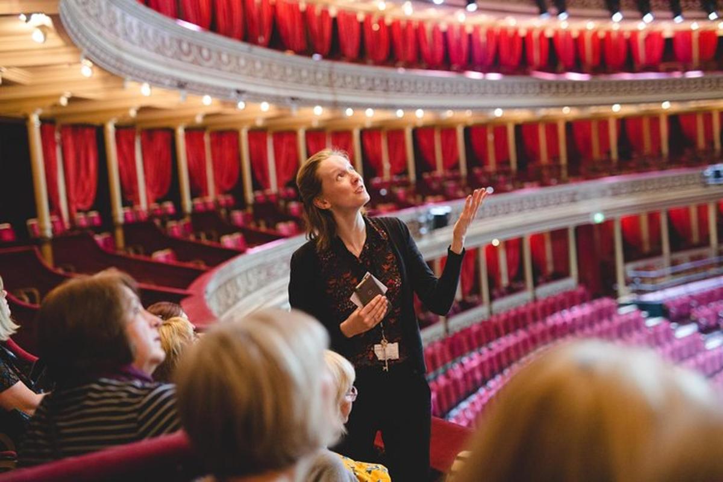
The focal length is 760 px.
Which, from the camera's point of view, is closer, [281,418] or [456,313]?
[281,418]

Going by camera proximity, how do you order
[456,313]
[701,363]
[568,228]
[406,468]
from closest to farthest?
[406,468] → [701,363] → [456,313] → [568,228]

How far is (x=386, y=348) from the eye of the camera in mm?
2291

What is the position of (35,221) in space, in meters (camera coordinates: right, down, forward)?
(-3.98, -0.24, 9.31)

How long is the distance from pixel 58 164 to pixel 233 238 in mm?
2575

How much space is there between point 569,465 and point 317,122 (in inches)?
588

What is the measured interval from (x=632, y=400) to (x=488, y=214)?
15482 mm

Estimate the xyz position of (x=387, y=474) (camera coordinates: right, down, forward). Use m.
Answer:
(0.07, 0.63, 2.07)

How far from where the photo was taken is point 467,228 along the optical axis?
2371 millimetres

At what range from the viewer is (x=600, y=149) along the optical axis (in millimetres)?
22062

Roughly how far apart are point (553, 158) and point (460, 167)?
3137 mm

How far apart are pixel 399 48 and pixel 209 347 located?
17.8 meters

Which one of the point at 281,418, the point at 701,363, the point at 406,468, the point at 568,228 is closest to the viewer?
the point at 281,418

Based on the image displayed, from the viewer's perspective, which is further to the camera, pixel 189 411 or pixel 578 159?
pixel 578 159

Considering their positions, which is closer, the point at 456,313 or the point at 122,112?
the point at 122,112

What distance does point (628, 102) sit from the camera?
1984 centimetres

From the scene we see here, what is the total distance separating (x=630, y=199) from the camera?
18938 millimetres

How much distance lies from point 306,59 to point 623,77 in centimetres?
1113

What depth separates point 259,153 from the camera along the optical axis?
592 inches

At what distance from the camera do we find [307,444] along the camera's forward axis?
1129 mm

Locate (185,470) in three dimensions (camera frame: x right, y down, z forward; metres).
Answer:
(-0.30, 0.39, 1.29)

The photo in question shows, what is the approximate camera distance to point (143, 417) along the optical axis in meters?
1.55

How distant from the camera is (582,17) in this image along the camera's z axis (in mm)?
19797
